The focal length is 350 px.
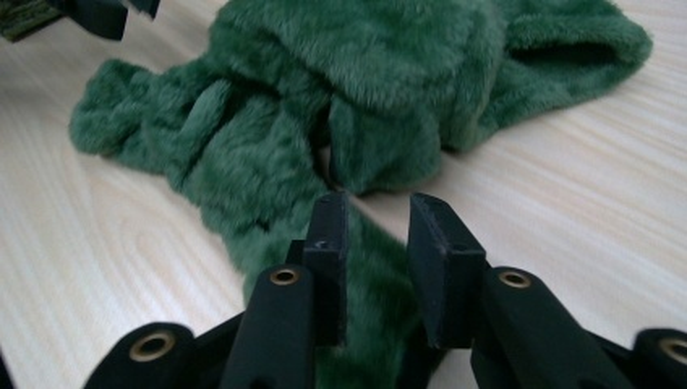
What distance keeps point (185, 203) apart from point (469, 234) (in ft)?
0.501

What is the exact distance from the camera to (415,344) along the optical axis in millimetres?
93

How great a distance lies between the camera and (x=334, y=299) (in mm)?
72

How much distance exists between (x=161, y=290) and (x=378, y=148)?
11.7 centimetres

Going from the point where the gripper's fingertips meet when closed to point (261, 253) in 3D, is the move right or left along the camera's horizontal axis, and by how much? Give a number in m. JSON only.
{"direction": "left", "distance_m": 0.039}

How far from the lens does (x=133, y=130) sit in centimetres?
18.5

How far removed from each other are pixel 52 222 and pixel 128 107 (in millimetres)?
75

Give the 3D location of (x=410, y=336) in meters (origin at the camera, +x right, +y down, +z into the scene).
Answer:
(0.018, 0.038, 0.093)

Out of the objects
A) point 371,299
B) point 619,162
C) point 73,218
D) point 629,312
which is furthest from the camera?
point 73,218

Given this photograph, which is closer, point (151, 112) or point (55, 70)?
point (151, 112)

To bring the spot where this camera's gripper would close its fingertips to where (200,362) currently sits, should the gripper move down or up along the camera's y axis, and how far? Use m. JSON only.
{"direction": "down", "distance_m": 0.022}

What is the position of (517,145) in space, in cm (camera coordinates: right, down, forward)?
(8.7, -2.5, 17.5)

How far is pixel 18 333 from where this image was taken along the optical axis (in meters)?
0.158

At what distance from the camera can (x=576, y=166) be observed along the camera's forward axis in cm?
16.5

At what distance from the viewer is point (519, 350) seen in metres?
0.052

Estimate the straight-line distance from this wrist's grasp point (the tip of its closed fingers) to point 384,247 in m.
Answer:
0.018

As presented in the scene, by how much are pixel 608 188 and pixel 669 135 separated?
1.80 inches

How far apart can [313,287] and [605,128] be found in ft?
0.589

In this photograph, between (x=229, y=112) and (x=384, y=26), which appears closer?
(x=384, y=26)

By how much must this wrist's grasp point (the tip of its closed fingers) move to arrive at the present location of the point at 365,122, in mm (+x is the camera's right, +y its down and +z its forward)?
(0, -35, 25)

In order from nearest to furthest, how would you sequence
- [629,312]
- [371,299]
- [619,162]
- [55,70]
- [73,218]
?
[371,299]
[629,312]
[619,162]
[73,218]
[55,70]

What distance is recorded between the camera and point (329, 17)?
136mm

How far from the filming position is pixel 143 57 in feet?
0.834

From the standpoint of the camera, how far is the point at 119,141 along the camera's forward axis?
0.620 ft

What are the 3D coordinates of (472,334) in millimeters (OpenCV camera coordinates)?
(27, 29, 73)

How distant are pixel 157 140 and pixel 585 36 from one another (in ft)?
0.698
